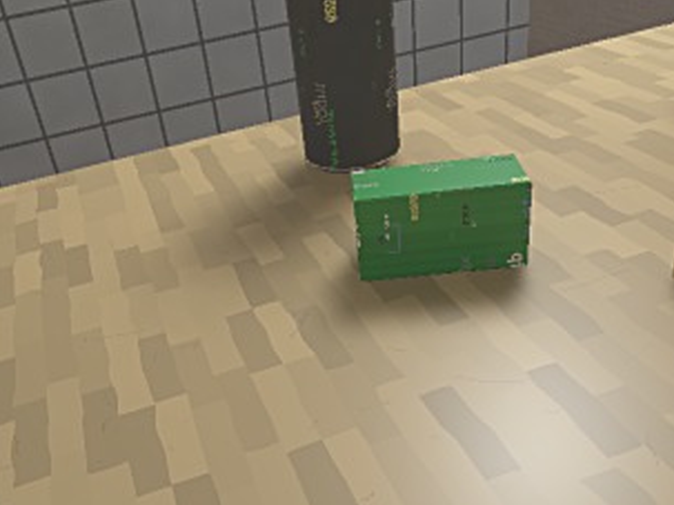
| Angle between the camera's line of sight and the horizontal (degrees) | 31° |
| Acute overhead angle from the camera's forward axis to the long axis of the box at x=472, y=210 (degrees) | 89° |
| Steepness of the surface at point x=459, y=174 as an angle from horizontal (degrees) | 0° |
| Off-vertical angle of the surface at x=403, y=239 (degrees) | 0° |
